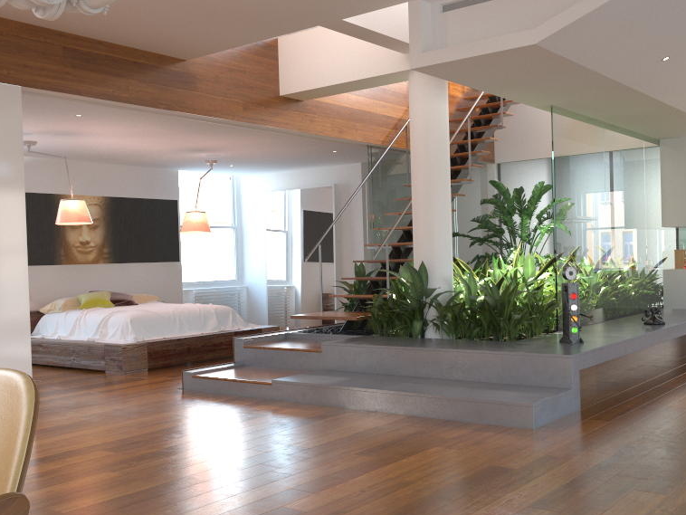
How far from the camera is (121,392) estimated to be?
6.57 meters

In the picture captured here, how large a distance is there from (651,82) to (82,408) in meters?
4.91

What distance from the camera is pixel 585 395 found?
5.78m

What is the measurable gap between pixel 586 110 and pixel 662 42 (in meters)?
1.67

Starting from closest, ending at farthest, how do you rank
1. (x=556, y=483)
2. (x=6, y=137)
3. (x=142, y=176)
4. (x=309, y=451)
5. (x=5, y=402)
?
(x=5, y=402)
(x=556, y=483)
(x=309, y=451)
(x=6, y=137)
(x=142, y=176)

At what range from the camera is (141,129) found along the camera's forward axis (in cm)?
779

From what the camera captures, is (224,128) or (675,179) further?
(675,179)

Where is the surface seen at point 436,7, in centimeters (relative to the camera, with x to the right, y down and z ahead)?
(62, -164, 531)

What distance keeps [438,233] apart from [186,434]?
2741mm

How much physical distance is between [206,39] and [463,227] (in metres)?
5.24

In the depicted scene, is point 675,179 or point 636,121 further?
point 675,179

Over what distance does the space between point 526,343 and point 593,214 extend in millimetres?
2016

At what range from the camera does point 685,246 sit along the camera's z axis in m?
9.78

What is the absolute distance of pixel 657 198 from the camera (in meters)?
8.93

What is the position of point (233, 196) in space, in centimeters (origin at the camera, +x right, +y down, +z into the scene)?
(-169, -93, 1234)

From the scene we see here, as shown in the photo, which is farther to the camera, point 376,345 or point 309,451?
point 376,345

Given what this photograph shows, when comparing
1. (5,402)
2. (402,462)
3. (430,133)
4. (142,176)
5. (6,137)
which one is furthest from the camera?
(142,176)

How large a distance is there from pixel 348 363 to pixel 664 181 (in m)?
4.76

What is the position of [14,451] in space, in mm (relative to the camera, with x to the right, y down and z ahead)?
(-906, 533, 2200)

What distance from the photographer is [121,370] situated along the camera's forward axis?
7592 millimetres

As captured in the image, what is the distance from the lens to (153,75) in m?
6.34

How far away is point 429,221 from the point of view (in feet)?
21.5

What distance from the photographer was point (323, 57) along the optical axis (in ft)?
23.5
